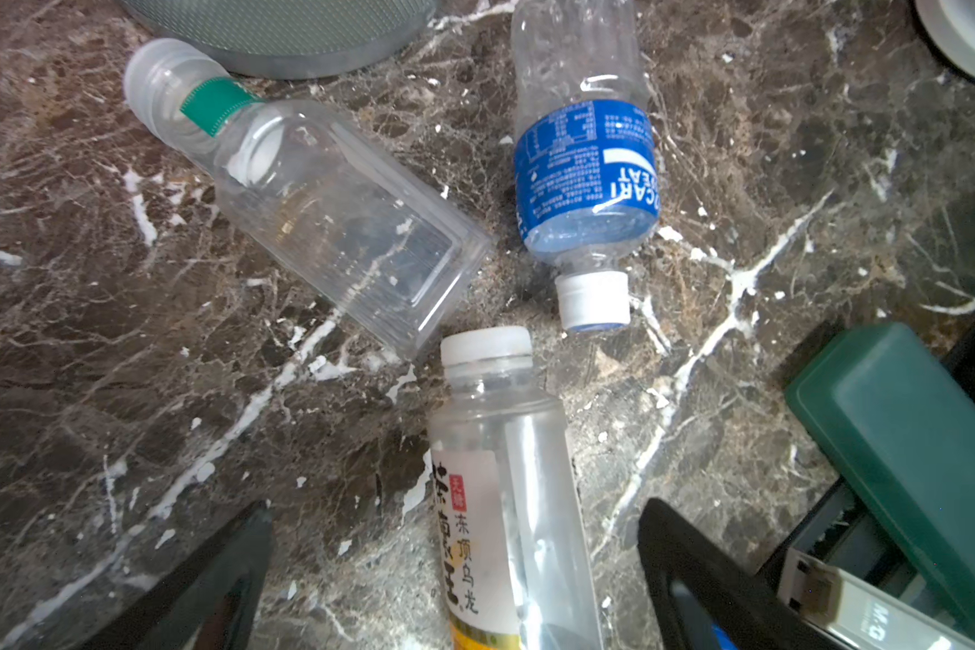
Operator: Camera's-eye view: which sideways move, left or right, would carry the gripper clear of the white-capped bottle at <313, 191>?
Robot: right
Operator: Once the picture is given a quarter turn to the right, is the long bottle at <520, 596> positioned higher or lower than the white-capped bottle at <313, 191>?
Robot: lower
